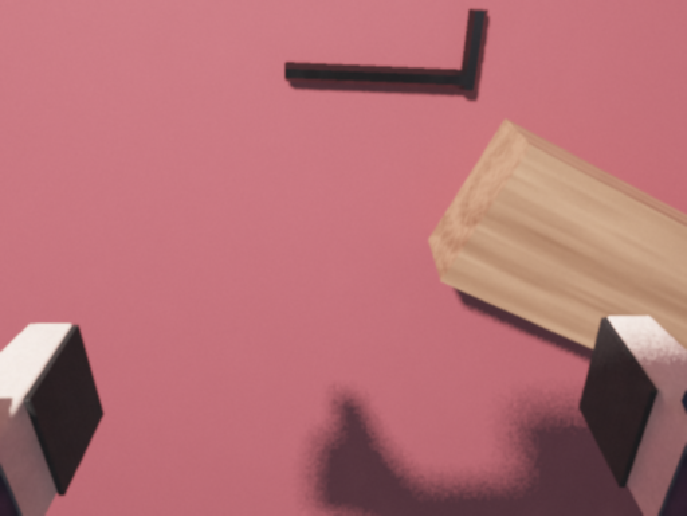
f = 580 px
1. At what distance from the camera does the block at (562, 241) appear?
17.9cm
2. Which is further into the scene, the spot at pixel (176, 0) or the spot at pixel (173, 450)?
The spot at pixel (173, 450)
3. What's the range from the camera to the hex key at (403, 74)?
17.9cm
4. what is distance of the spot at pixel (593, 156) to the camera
19.7cm
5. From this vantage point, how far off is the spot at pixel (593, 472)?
27.0cm
